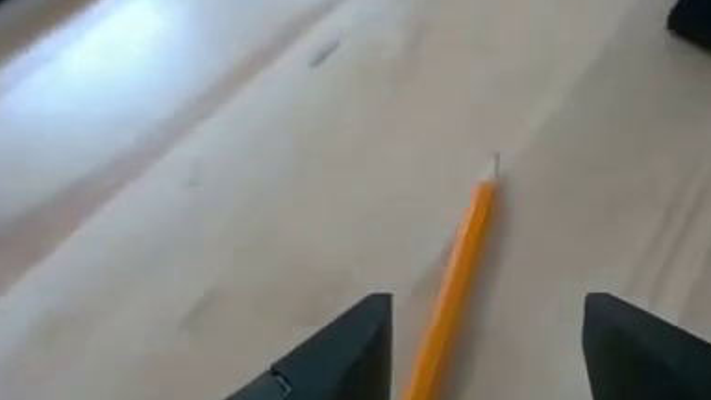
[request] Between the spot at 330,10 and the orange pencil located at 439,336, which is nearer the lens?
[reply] orange pencil located at 439,336
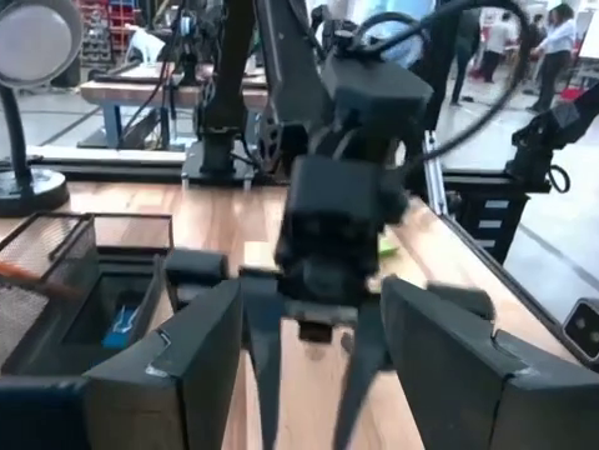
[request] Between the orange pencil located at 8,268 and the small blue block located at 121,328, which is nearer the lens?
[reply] orange pencil
